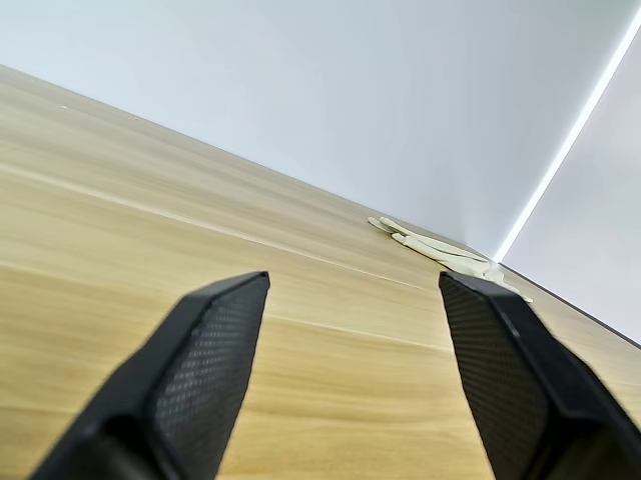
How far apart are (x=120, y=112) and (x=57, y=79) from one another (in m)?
0.099

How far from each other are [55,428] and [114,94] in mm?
603

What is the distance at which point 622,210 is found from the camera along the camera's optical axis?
708mm

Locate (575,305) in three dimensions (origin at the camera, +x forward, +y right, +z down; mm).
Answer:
(749, 618, 119)

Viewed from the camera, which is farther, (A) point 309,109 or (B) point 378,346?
(A) point 309,109

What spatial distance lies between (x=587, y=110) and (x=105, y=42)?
107.3 centimetres

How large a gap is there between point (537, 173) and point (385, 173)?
0.446 metres

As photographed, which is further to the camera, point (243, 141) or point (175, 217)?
point (243, 141)

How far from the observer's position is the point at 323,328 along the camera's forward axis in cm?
21.7

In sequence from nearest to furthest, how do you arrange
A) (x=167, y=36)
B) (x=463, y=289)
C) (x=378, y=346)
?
(x=463, y=289) < (x=378, y=346) < (x=167, y=36)

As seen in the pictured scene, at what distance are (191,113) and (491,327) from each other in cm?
63.9

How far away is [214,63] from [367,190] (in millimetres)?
401

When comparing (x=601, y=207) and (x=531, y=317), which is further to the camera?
(x=601, y=207)

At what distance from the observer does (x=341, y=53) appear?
58.3 centimetres

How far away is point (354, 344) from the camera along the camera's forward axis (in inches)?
8.42

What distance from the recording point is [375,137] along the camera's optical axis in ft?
2.229

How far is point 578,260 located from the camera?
0.755 meters

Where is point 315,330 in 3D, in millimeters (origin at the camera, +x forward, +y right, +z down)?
(211, -6, 51)

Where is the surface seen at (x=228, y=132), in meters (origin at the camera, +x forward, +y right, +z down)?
(0.597, -0.188, -0.245)

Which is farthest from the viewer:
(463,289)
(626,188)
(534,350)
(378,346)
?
(626,188)

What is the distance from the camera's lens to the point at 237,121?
0.592m

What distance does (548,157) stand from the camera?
0.816 meters

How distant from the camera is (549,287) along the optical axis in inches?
31.25
